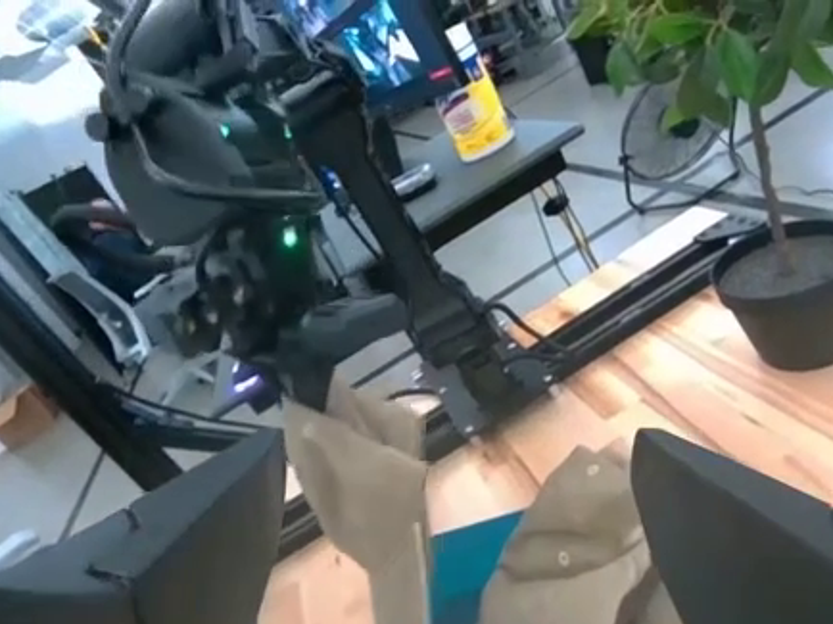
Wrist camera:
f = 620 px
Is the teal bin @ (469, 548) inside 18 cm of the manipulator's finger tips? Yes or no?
no
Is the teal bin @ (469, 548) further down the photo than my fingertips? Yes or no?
yes
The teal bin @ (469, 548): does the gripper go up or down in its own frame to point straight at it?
down
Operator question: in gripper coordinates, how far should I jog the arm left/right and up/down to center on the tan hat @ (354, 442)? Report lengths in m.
0.044 m left and 0.136 m down
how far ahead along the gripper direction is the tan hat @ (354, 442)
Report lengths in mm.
250 mm
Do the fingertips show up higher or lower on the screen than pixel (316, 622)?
higher
